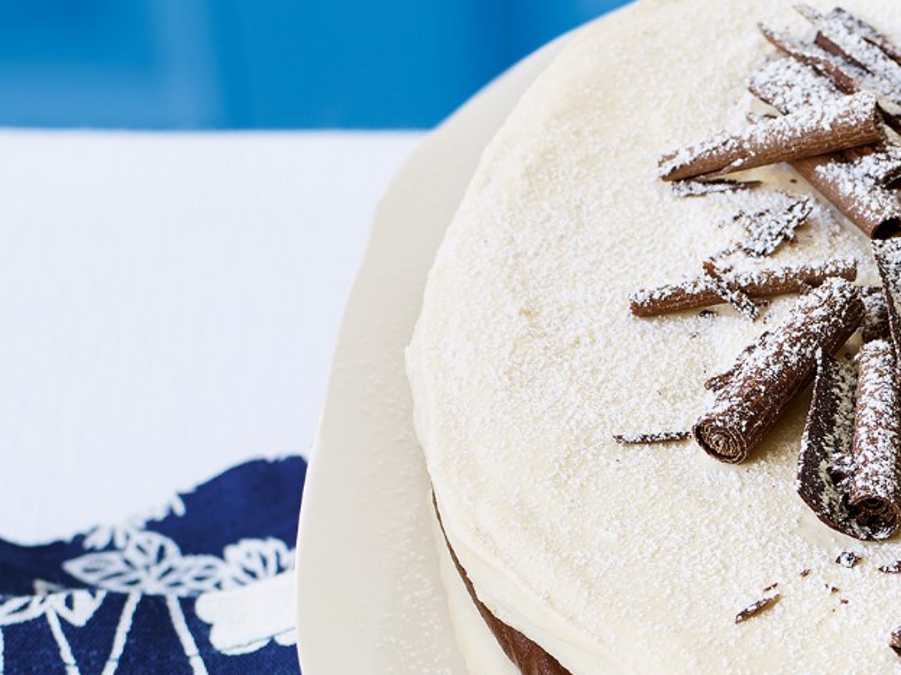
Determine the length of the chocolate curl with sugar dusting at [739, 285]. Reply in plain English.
The true length of the chocolate curl with sugar dusting at [739, 285], not its pixel size, is 3.8 cm.
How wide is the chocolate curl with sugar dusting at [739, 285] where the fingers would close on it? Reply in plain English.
The width across the chocolate curl with sugar dusting at [739, 285] works out to 0.7 cm.
